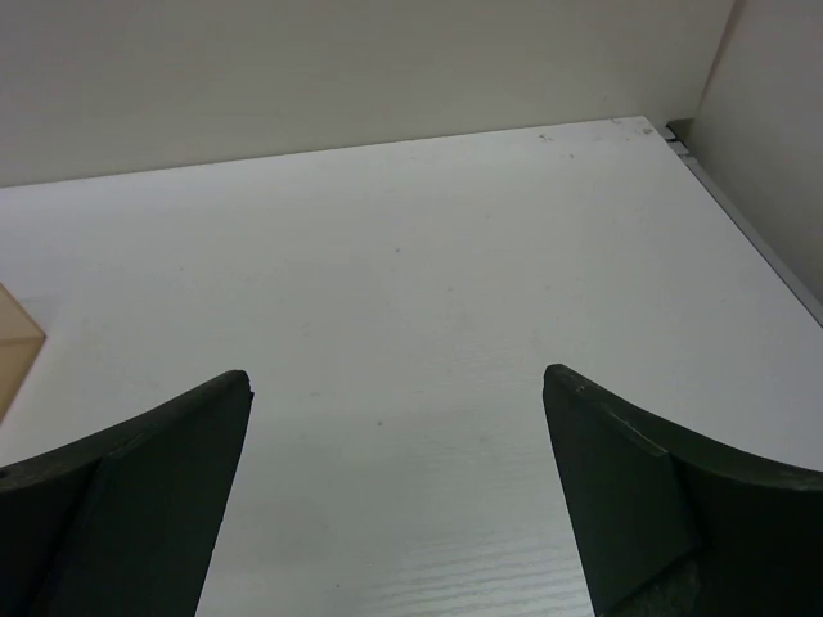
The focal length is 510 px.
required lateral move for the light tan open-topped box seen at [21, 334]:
left
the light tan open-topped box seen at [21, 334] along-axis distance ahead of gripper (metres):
0.134
